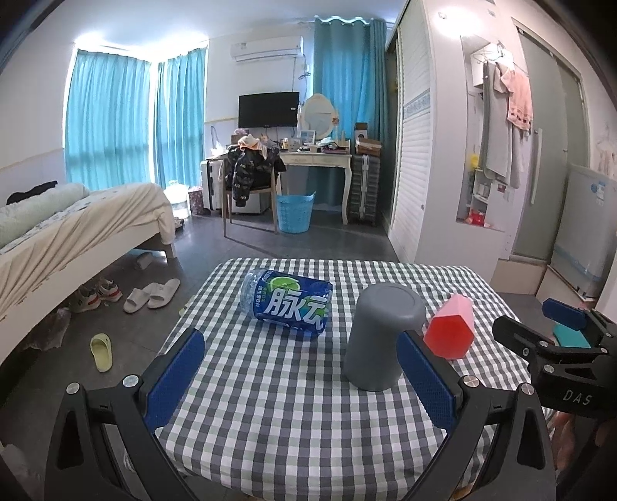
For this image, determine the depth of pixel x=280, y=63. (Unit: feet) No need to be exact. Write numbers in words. seven feet
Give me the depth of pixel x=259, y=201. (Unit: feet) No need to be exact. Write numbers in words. eight feet
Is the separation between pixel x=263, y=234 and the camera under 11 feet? yes
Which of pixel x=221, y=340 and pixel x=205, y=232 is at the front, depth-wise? pixel x=221, y=340
